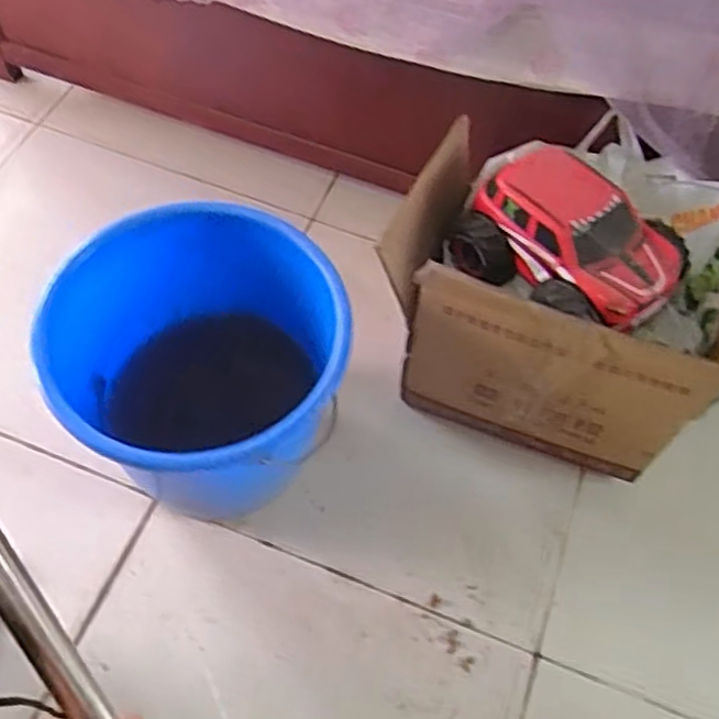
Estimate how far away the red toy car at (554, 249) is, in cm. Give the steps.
Endpoints: (472, 191), (673, 293)
True size ≈ 29.9 cm
Apparent size = sqrt((673 - 472)^2 + (293 - 191)^2) = 225 px
Focal length ≈ 730 px
Depth = focal length * true size / apparent size = 730 * 29.9 / 225 = 97.0 cm
